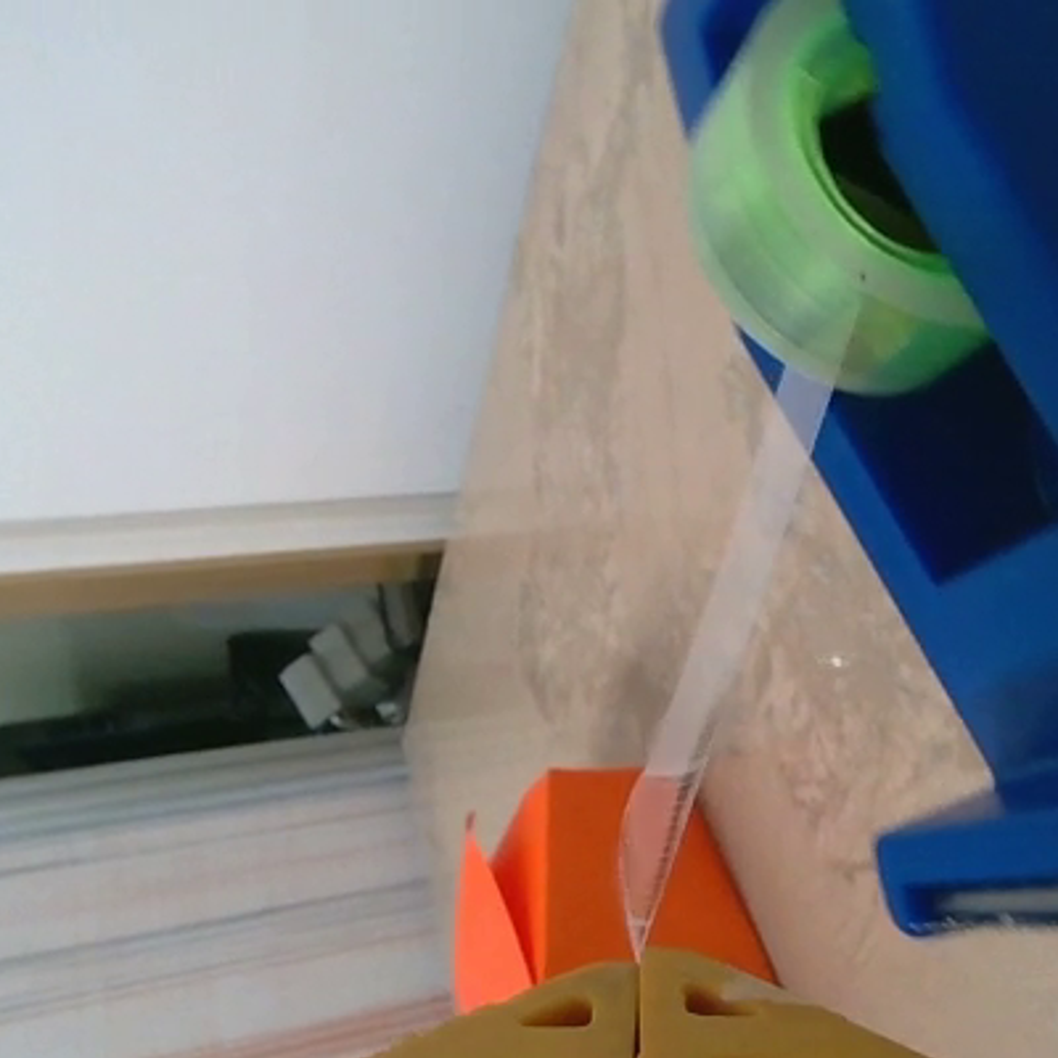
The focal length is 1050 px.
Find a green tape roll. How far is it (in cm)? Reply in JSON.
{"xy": [818, 257], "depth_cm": 11.4}
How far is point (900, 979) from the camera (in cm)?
25.0
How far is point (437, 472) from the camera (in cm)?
73.6
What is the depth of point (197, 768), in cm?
94.3
